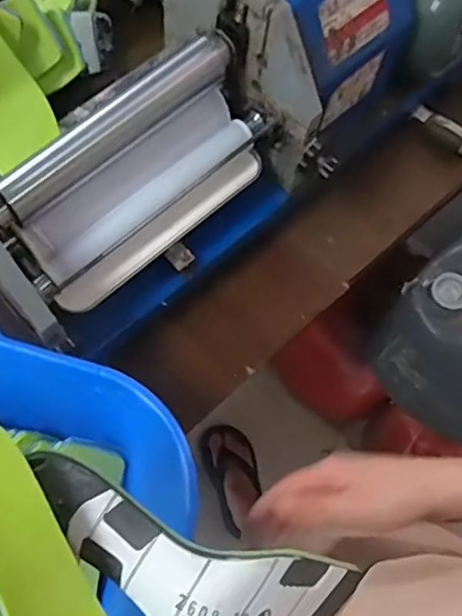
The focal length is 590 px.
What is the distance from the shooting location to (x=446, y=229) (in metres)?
1.19

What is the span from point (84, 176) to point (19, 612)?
1.412ft

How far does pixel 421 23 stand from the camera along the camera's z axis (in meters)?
0.74

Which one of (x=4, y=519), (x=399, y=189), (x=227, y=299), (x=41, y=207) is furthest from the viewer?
(x=399, y=189)

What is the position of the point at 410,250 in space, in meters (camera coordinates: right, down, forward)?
(0.344, -0.106, 1.246)

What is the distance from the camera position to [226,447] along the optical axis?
1285 millimetres

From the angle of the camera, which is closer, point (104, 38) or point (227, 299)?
point (227, 299)

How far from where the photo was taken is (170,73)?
0.60m

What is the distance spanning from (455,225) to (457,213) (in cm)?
2.5

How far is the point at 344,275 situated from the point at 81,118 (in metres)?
0.37

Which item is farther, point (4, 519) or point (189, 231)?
point (189, 231)

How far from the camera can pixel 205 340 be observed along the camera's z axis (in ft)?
2.35

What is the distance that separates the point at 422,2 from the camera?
2.412 ft

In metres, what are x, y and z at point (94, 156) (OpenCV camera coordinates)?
(-0.141, -0.149, 0.594)

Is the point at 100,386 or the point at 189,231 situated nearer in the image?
the point at 100,386

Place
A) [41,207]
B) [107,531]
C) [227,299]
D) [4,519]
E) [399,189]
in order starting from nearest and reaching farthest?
[4,519] → [107,531] → [41,207] → [227,299] → [399,189]

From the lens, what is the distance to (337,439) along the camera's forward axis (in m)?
1.37

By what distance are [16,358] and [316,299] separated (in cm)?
38.1

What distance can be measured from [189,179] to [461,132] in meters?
0.39

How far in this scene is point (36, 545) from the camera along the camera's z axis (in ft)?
0.97

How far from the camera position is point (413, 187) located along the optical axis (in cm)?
83.4

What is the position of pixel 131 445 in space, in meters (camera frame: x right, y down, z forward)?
(-0.099, 0.135, 0.553)
